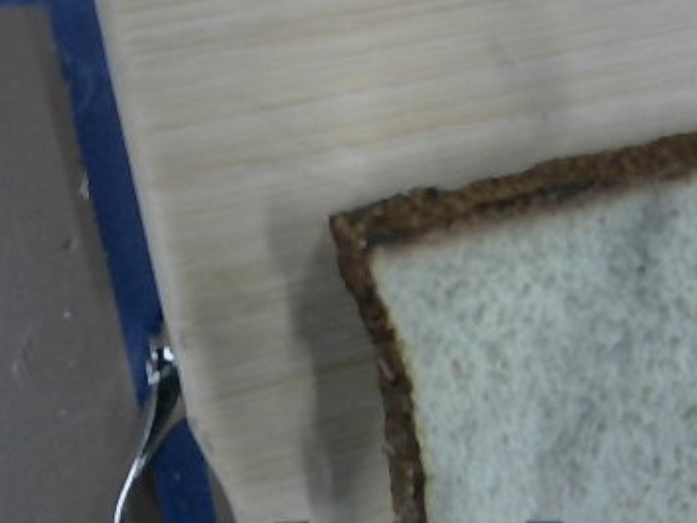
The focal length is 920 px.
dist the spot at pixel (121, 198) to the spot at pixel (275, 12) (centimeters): 4
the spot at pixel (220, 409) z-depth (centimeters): 17
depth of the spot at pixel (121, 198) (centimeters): 16
